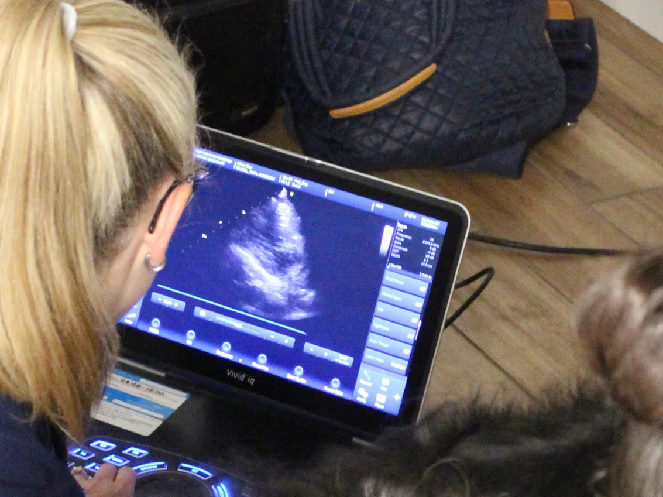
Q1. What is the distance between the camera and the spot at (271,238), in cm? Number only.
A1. 168.3

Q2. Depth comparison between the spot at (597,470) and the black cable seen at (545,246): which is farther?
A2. black cable seen at (545,246)

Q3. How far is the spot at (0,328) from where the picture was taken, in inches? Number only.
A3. 51.8

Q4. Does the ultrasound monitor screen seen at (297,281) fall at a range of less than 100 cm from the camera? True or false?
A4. false

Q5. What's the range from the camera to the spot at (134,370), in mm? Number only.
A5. 1765

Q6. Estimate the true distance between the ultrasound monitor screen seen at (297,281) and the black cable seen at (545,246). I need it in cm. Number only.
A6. 72.6

